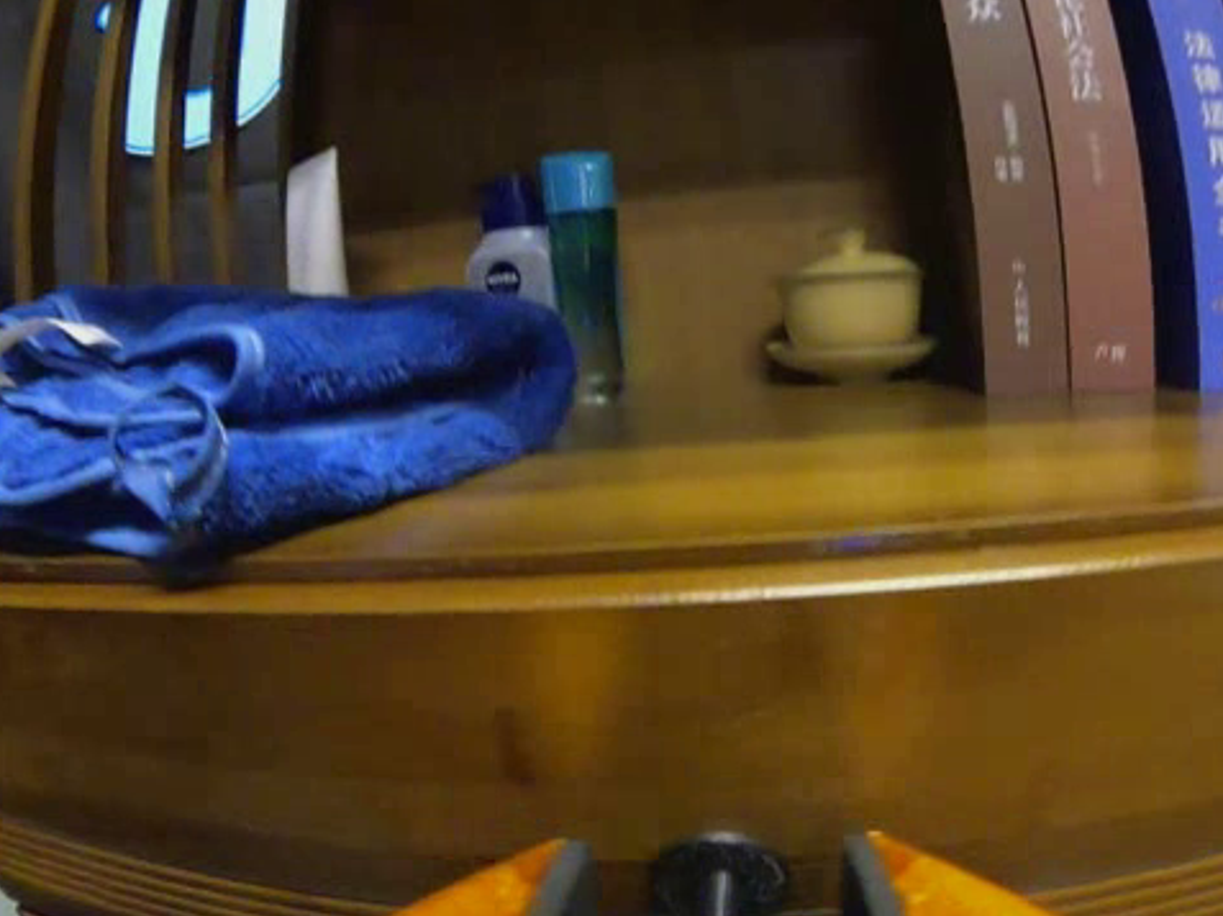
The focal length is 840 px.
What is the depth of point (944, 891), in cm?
11.2
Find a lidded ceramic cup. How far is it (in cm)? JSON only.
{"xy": [852, 306], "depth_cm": 38.1}
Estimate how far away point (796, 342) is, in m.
0.411
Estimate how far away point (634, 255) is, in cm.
47.3
